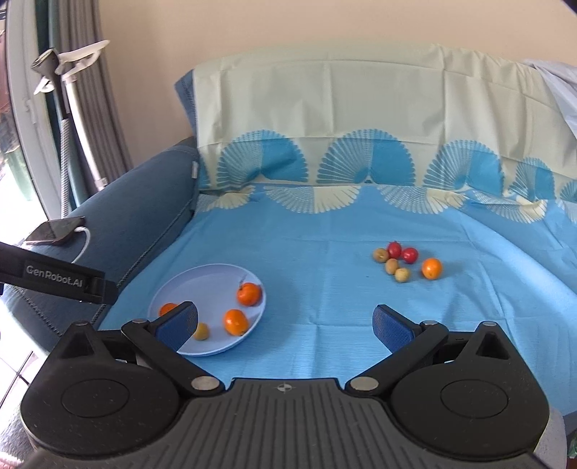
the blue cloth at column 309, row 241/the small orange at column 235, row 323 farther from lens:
blue cloth
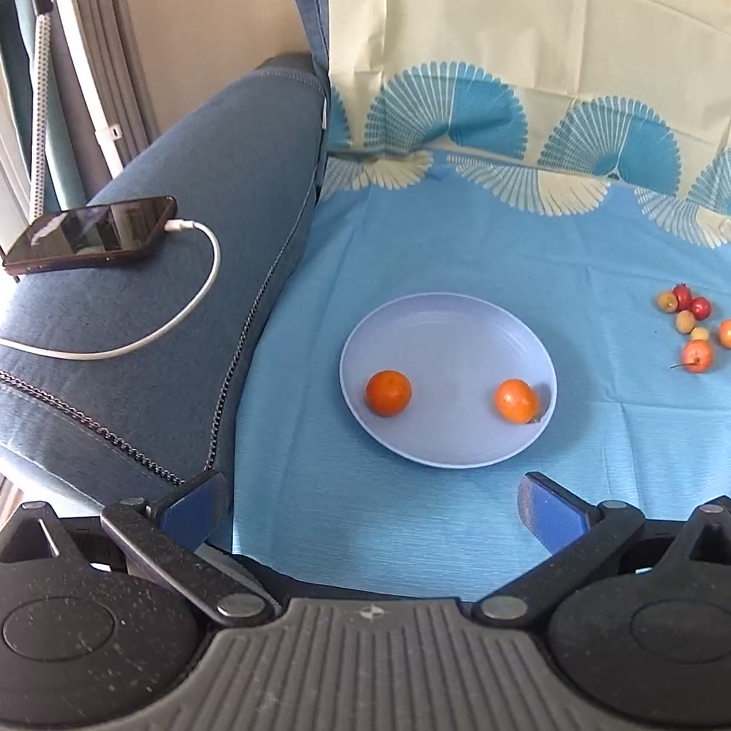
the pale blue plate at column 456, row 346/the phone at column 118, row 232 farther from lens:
pale blue plate
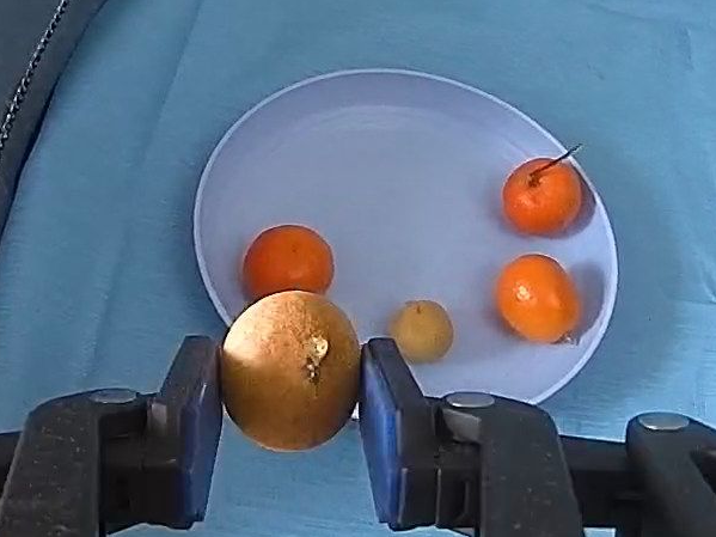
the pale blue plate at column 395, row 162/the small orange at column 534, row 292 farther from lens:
pale blue plate
